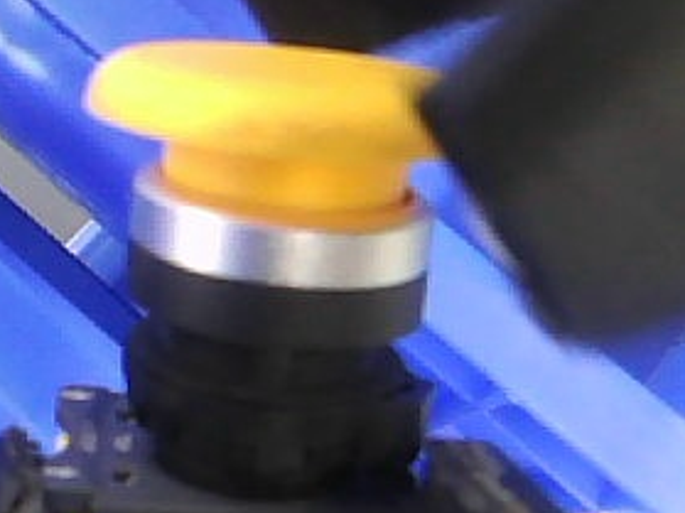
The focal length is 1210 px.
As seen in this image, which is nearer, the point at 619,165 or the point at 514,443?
the point at 619,165

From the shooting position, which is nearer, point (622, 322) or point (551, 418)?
point (622, 322)

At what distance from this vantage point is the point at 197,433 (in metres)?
0.108

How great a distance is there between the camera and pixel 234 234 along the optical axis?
104mm

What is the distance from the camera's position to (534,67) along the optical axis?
0.237ft

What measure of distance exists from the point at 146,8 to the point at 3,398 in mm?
68

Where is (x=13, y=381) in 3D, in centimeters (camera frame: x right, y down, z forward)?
(-4.8, 1.8, 17.3)

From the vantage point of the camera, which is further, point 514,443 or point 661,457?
point 514,443

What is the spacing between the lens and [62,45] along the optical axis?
205 millimetres

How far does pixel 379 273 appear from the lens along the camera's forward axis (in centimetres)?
10.7

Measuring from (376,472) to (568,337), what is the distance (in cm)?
4.0

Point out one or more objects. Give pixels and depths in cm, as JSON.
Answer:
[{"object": "yellow button", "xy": [266, 121], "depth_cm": 10.1}]

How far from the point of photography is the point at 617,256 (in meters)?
0.075

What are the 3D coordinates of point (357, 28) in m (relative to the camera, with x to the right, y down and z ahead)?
(0.001, -0.022, 0.120)

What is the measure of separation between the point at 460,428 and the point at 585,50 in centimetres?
17.0

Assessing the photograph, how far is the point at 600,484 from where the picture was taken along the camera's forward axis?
0.207m

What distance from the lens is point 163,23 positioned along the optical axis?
7.70 inches

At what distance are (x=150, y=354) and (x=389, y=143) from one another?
0.030 m
